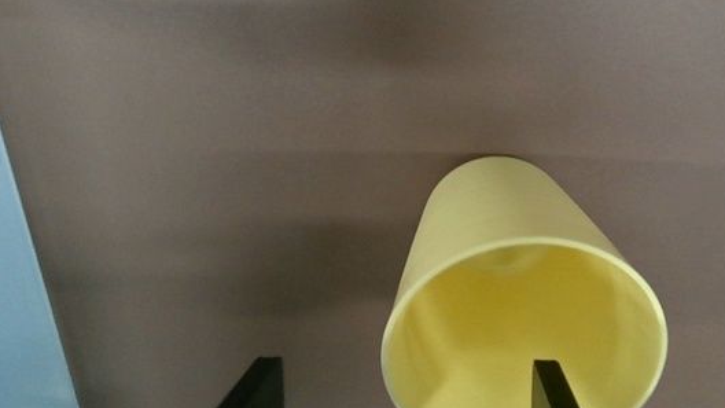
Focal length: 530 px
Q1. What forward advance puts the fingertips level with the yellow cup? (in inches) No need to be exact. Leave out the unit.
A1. 2

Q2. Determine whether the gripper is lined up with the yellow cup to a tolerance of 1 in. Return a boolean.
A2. false

